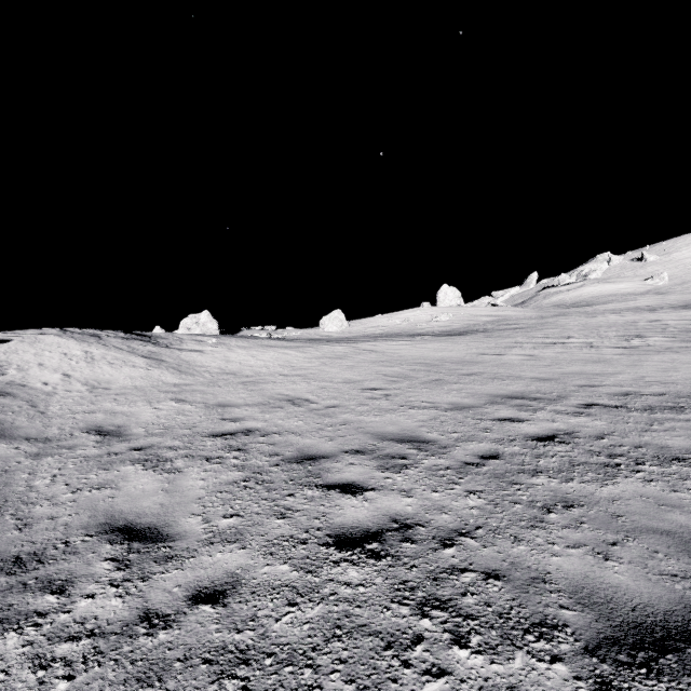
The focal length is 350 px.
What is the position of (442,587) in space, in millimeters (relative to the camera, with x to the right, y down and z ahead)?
(778, 1951, 2781)

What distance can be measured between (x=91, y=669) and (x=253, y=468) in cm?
297

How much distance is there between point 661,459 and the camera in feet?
15.9

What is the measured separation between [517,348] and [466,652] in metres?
17.2

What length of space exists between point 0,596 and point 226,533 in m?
1.78

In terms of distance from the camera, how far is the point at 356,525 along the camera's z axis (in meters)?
3.69

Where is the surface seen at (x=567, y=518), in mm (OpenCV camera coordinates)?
(2324, 1815, 3619)

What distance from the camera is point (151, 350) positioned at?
49.9ft

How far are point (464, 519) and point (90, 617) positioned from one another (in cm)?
342

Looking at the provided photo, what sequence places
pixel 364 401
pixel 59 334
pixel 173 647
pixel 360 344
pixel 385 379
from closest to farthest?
pixel 173 647 → pixel 364 401 → pixel 385 379 → pixel 59 334 → pixel 360 344

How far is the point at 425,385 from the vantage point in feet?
33.8

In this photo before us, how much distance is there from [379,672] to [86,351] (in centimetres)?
1467

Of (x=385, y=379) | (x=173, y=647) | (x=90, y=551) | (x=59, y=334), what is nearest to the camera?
(x=173, y=647)

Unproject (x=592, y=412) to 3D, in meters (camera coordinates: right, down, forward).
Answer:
(5.11, 1.40, 7.16)

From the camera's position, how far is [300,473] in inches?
195

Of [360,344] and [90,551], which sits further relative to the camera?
[360,344]

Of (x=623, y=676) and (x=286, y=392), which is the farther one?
(x=286, y=392)

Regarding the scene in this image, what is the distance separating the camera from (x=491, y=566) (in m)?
2.99

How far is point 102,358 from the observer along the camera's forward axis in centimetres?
1234

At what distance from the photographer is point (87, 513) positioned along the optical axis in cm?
408

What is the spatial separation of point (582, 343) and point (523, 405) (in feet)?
41.5

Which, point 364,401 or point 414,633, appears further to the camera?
point 364,401

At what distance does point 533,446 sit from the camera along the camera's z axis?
220 inches
